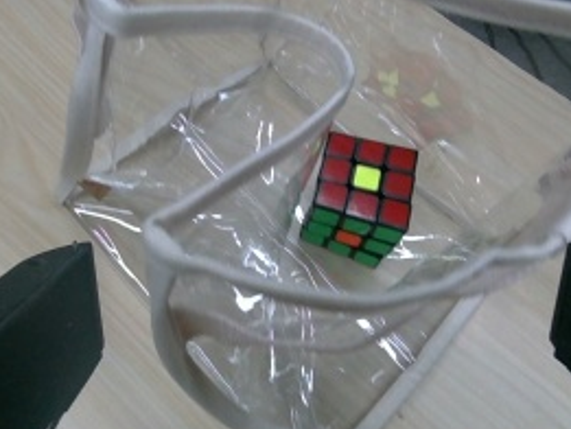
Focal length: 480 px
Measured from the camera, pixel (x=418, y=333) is 29.7 cm away.
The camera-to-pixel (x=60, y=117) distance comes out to 35.6 cm.
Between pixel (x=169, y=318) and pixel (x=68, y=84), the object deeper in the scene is pixel (x=68, y=84).
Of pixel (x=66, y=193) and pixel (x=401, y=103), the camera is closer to pixel (x=66, y=193).
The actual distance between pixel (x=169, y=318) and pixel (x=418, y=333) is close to 15.5 cm.
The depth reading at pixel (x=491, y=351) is 29.6 cm.
